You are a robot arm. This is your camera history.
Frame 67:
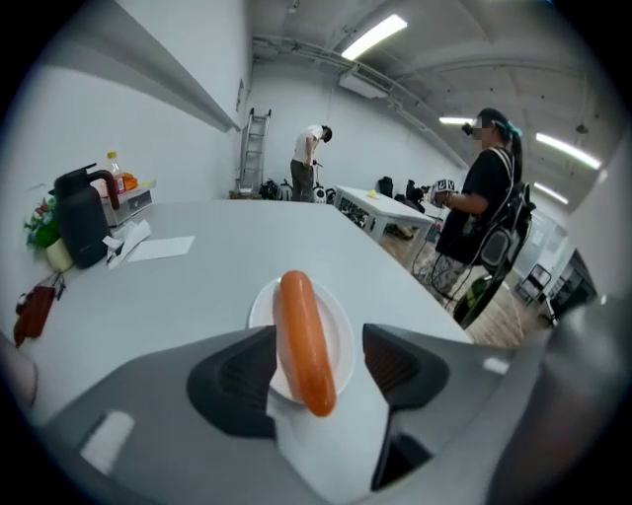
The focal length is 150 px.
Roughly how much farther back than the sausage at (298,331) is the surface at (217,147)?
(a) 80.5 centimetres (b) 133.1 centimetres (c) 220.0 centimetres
b
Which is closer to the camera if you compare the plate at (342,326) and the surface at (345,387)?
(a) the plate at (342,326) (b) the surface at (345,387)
b
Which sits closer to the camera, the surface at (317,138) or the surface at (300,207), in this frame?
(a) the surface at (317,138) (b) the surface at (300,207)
b
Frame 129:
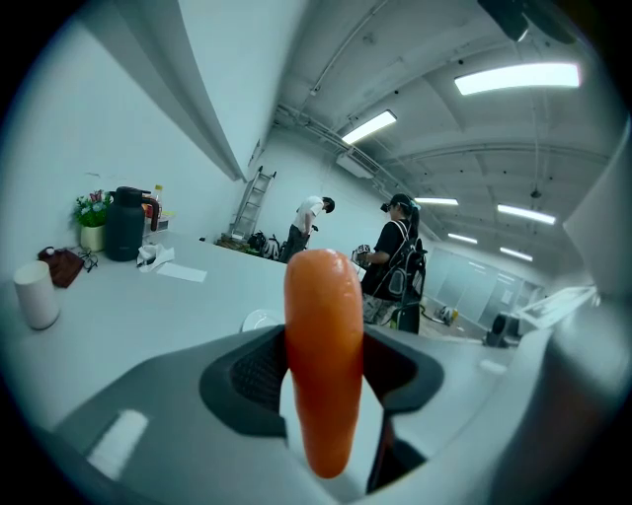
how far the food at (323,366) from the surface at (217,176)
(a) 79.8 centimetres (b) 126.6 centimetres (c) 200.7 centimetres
c
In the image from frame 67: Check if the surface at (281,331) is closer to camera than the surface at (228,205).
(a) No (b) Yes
b
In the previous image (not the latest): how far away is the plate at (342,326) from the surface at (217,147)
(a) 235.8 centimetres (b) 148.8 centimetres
a
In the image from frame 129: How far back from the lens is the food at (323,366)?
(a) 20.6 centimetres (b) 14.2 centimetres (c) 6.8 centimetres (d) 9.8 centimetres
c
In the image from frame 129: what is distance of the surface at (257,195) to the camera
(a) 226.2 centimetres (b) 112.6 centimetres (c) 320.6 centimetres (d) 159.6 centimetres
c
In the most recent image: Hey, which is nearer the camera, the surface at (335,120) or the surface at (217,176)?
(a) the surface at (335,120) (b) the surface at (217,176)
b
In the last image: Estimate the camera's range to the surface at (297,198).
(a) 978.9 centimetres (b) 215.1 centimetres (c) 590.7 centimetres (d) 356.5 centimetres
d
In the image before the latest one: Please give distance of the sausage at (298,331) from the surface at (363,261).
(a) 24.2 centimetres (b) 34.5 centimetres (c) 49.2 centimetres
a
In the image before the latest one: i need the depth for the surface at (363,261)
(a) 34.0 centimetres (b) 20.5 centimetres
a
